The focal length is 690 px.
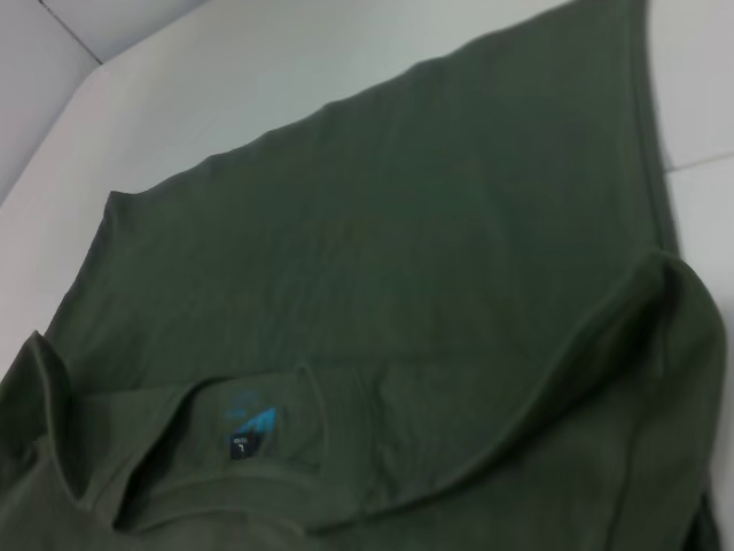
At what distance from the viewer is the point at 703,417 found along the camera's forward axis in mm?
246

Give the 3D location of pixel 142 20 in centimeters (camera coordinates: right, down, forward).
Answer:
(-34.0, -38.0, 103.3)

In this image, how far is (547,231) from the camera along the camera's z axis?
35.5 centimetres

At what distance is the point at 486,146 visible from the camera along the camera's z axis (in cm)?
42.9

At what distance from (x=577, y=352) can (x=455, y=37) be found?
0.345m

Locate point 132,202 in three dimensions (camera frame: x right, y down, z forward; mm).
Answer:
(-238, -74, 689)

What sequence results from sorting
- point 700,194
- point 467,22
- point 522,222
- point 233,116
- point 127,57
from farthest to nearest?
point 127,57 → point 233,116 → point 467,22 → point 522,222 → point 700,194

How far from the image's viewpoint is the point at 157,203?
65.6 centimetres

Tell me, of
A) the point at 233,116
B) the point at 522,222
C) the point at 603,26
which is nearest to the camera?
the point at 522,222

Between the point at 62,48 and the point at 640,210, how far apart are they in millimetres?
1016

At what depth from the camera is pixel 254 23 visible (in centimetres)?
82.2

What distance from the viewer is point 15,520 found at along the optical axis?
1.510 feet

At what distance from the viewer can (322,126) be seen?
1.867 feet

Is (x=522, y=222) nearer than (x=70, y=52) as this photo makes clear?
Yes

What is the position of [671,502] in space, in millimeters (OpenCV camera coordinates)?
(102, 77, 240)

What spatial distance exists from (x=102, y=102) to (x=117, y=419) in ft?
2.119

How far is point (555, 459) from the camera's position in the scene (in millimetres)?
269

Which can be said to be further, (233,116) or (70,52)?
(70,52)

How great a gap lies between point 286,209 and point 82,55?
76.4 centimetres

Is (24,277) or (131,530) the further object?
(24,277)

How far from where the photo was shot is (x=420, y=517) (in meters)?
0.293

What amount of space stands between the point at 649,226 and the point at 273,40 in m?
0.546

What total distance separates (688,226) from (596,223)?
0.042 m
